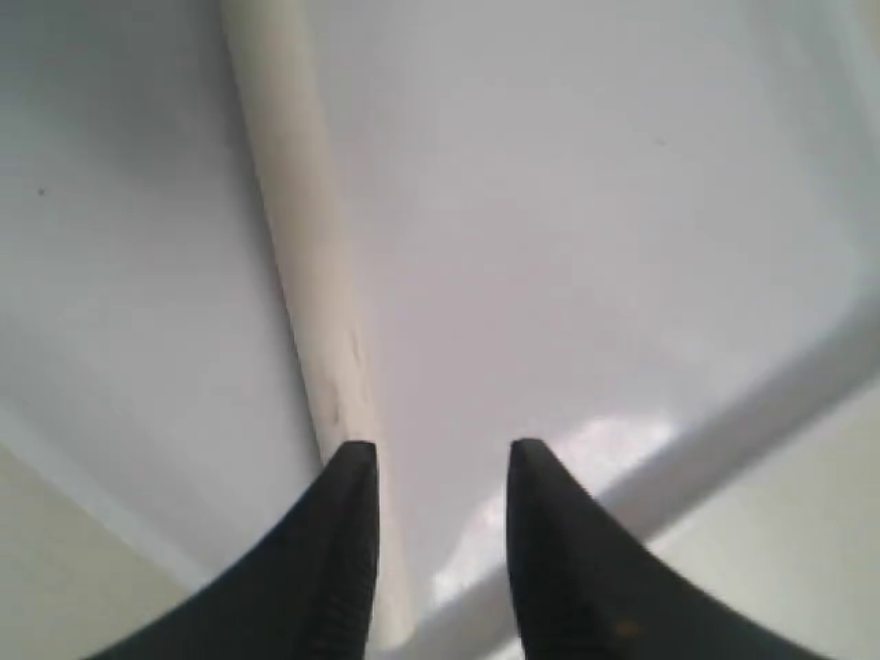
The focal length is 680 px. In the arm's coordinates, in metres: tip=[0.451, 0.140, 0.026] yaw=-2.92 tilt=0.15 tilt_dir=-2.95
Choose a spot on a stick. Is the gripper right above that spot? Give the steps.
Stick: at (304, 275)
Where the gripper would land: (414, 382)
Gap right in the picture ≈ -0.024 m
Gap up in the picture ≈ 0.028 m
Picture right, in the arm's axes = (cos(yaw), sin(yaw)) = (cos(-2.92), sin(-2.92)) = (-0.976, -0.220)
Picture up, in the arm's axes = (-sin(yaw), cos(yaw)) = (0.220, -0.976)
Move = gap right × picture right + gap up × picture up = -0.024 × (-0.976, -0.220) + 0.028 × (0.220, -0.976) = (0.030, -0.022) m
Goal = tip + move = (0.451, 0.140) + (0.030, -0.022) = (0.481, 0.118) m
Distance to move = √(0.030² + (-0.022)²) = 0.037 m
Lined up (within 0.02 m)? 0.037 ≥ 0.02, so no
